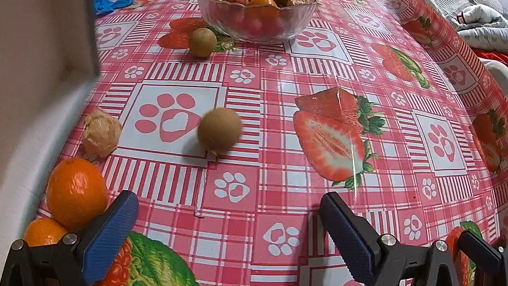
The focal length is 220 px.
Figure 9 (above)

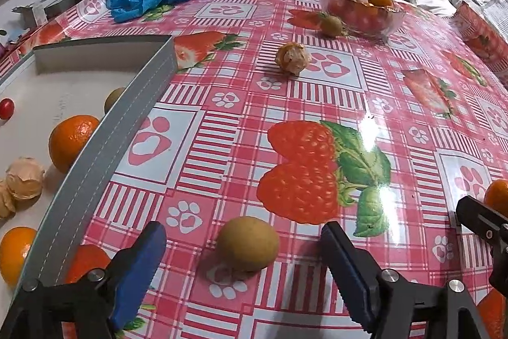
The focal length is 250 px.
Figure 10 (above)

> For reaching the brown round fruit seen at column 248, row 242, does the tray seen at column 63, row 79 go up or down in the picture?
down
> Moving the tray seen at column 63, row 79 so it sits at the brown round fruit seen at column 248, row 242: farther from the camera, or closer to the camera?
closer
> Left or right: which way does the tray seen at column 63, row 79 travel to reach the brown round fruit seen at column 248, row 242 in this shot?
right
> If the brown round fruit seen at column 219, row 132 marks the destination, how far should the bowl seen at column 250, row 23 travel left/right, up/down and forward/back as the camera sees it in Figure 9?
left: 0.025 m, then down: 0.096 m, then back: 0.060 m
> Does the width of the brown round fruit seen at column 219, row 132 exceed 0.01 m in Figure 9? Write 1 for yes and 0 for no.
1
